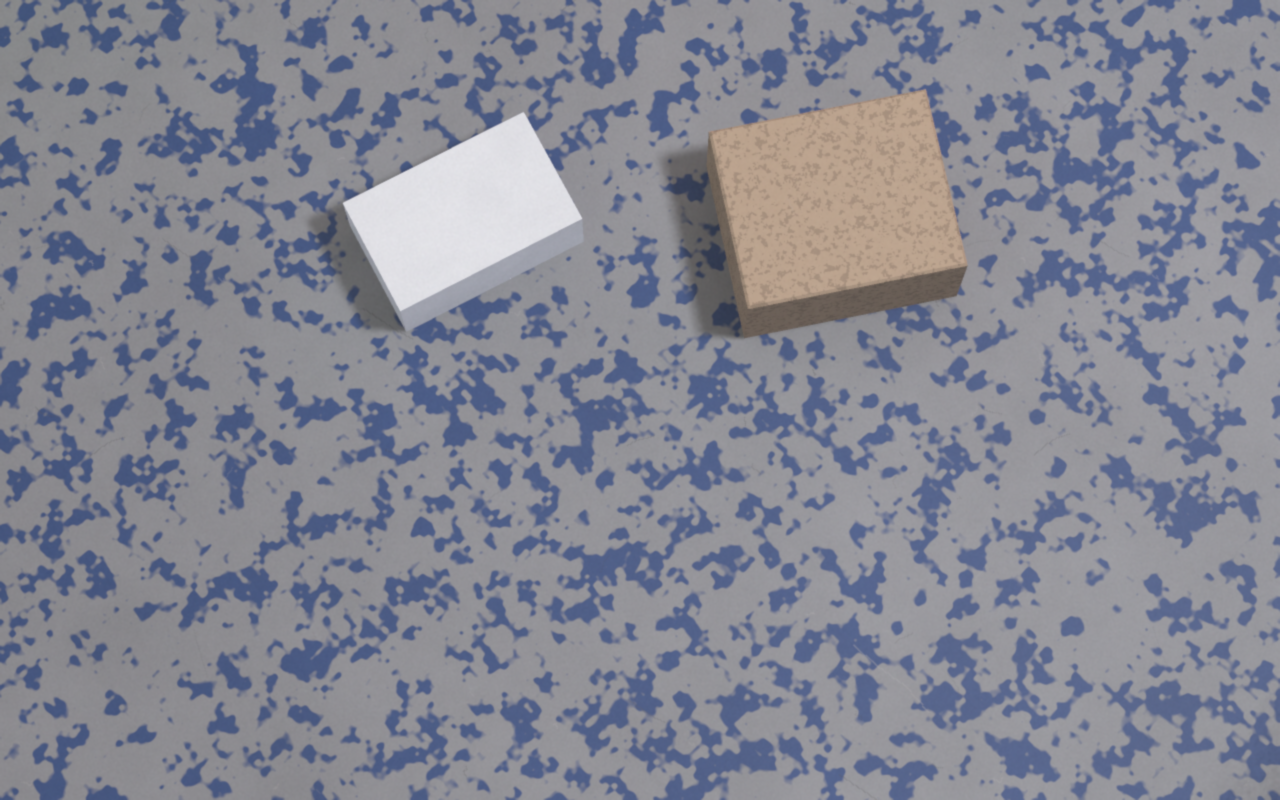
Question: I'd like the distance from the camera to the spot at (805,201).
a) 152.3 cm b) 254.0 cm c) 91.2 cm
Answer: c) 91.2 cm

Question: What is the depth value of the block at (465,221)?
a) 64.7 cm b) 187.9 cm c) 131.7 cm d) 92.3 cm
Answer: d) 92.3 cm

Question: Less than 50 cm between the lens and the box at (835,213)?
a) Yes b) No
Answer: b) No

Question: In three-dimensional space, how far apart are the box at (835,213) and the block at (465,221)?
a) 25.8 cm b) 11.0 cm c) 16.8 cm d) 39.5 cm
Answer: b) 11.0 cm

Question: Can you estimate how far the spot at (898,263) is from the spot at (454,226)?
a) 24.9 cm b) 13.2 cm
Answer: b) 13.2 cm

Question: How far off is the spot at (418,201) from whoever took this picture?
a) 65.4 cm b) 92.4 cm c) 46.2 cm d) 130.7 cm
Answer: b) 92.4 cm

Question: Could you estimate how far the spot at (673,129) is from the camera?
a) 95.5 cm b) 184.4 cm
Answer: a) 95.5 cm

